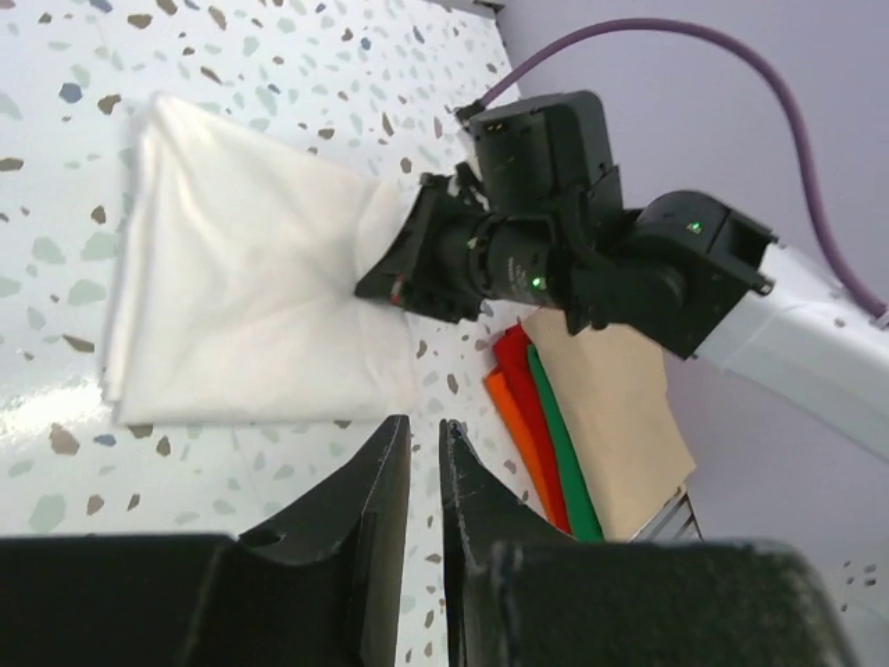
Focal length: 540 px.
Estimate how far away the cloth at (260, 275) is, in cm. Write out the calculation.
Physical size ~ 21.4 cm
Endpoints: (260, 134), (260, 421)
Size in pixels = 421 - 134 = 287 px
Depth = focal length * physical size / size in pixels = 540 * 21.4 / 287 = 40.3 cm
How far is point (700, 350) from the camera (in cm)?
27.6
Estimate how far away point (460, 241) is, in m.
0.35
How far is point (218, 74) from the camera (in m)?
0.44
